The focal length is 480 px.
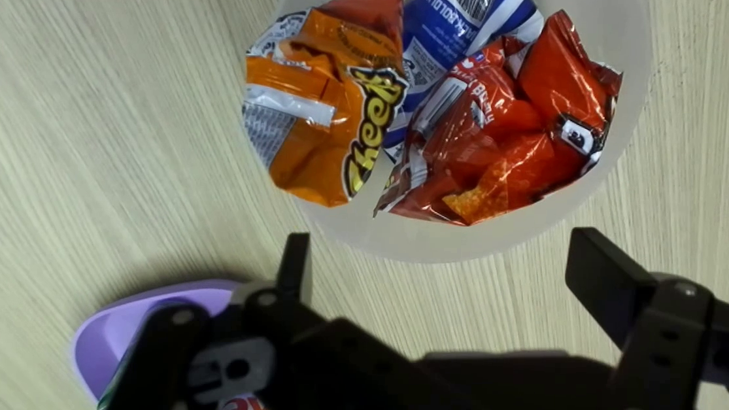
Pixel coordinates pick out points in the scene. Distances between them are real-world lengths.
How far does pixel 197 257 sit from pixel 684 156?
388 millimetres

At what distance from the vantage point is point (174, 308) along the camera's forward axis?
10.8 cm

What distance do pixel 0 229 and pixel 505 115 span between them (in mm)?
375

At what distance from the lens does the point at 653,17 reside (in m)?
0.319

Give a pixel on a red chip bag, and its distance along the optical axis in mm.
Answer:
(502,136), 235 mm

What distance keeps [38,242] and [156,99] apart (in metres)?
0.159

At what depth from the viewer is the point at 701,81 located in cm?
34.3

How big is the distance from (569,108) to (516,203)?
5.1 cm

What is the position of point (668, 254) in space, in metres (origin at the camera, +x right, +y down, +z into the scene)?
(0.258, 0.042, 0.415)

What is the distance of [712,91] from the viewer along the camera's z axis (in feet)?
1.139

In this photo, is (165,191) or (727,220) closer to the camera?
(165,191)

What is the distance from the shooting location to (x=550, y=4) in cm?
30.9

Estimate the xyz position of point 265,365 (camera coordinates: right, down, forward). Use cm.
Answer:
(-2.2, 3.6, 10.6)

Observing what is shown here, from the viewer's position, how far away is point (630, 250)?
1.348ft

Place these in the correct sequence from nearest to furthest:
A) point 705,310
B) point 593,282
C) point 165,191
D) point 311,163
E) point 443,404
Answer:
point 443,404
point 705,310
point 593,282
point 311,163
point 165,191

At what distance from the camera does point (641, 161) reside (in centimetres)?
37.1

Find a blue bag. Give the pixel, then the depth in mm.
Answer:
(444, 36), 276 mm

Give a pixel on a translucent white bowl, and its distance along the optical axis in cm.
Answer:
(430, 250), 29.9 cm

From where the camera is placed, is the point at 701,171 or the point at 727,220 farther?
the point at 727,220

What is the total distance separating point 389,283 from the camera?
410 mm
